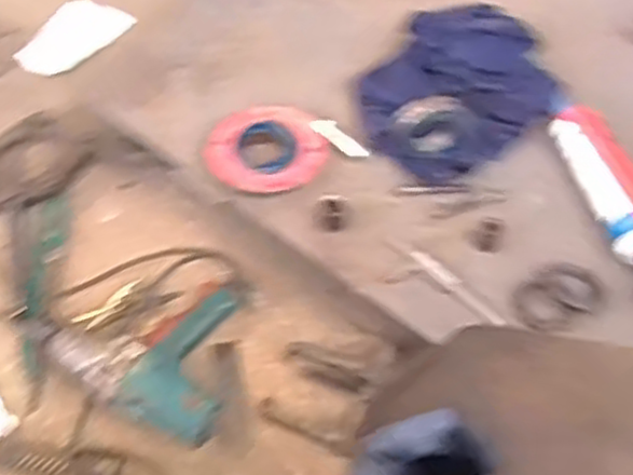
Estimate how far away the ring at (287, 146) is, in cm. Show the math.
Endpoints: (202, 150), (330, 150)
Physical span: about 17.5 cm
Apparent span = 330 - 202 = 128 px
Focal length: about 770 px
Depth = focal length * physical span / apparent span = 770 * 17.5 / 128 = 105.3 cm
